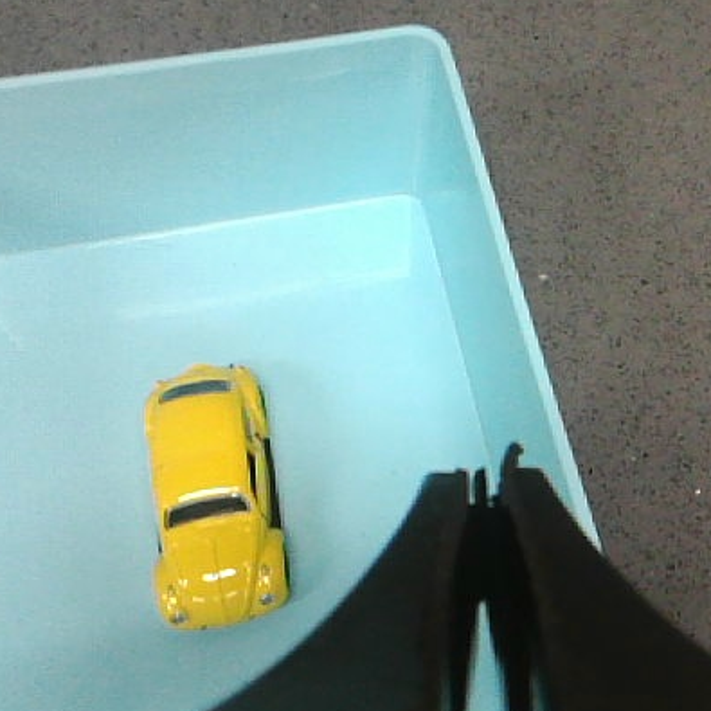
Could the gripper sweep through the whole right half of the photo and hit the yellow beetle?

no

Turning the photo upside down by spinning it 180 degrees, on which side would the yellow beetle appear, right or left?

right

